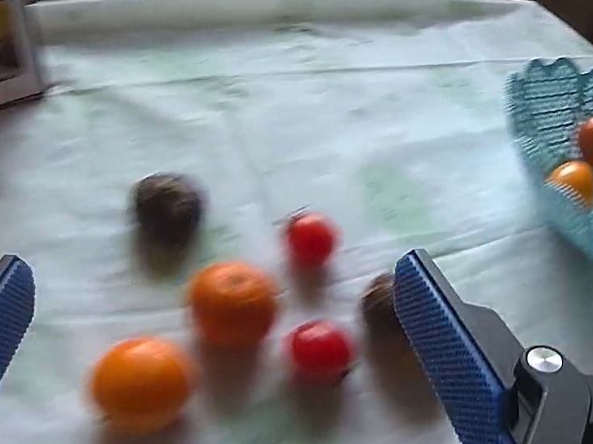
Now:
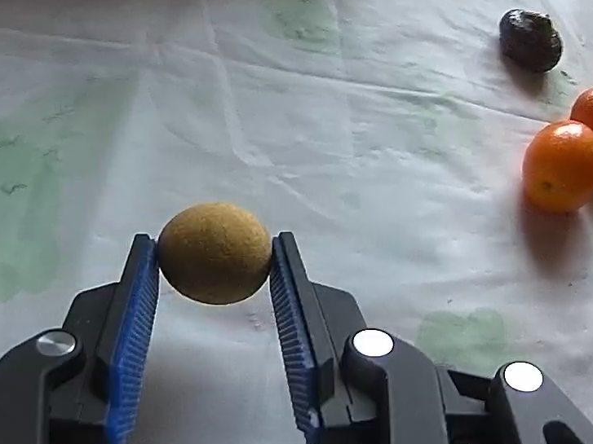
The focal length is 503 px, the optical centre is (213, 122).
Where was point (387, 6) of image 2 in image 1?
[5, 219]
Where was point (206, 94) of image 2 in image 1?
out of view
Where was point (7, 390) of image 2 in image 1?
on the gripper
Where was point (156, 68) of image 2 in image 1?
out of view
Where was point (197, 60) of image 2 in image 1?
out of view
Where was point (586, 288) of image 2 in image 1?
out of view
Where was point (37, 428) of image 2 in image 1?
on the gripper
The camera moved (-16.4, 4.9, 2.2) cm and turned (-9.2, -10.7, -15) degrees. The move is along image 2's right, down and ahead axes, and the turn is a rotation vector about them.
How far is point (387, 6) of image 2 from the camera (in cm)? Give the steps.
Same point in image 1: (5, 219)
Lens distortion: too large to triangulate
Estimated depth ≈ 26.1 cm
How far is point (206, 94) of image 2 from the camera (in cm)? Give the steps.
Same point in image 1: out of view, so can't triangulate
Estimated depth ≈ 19.9 cm
